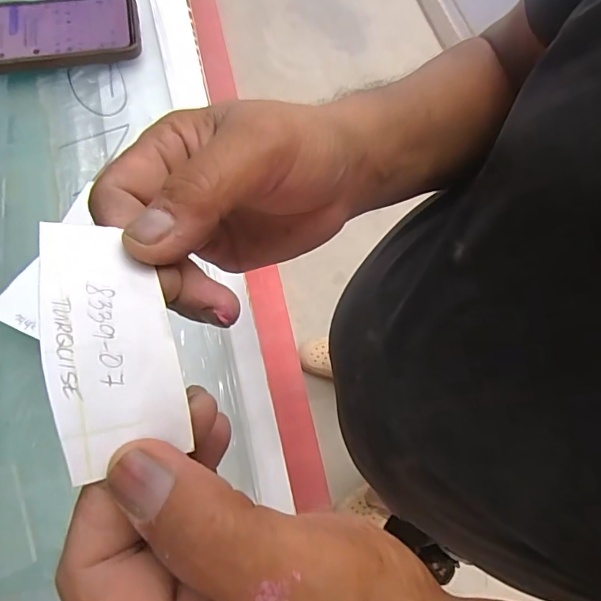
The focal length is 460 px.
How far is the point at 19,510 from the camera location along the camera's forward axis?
29.5 centimetres

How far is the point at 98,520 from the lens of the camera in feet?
0.394

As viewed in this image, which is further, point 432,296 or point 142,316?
point 432,296

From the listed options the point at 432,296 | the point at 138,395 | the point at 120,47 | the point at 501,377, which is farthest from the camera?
the point at 120,47

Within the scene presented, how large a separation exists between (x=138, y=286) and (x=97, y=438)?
0.048 metres

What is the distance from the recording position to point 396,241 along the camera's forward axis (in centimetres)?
35.6

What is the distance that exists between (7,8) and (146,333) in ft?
1.477

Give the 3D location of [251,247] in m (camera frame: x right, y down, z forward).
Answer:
(-0.024, -0.026, 0.223)

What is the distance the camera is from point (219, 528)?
0.364 ft

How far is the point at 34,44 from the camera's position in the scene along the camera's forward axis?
0.404 metres

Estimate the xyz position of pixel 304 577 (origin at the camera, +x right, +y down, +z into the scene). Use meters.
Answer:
(0.001, 0.067, 0.111)

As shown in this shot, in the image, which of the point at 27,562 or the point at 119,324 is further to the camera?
the point at 27,562

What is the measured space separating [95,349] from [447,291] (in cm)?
21.1

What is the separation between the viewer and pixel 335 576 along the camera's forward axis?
0.372 ft

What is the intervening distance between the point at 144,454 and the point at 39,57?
0.432m

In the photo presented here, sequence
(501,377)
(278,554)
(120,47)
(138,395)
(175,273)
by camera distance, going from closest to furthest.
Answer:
(278,554) → (138,395) → (175,273) → (501,377) → (120,47)

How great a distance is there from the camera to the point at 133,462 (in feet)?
0.393

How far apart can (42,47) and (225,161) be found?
0.374 meters

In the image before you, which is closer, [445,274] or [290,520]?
[290,520]

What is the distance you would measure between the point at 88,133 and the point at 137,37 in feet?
0.363

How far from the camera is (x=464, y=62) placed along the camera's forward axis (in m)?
0.312

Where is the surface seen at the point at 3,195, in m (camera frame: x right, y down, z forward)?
(-0.252, -0.089, 0.378)

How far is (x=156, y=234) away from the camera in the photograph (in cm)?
14.7
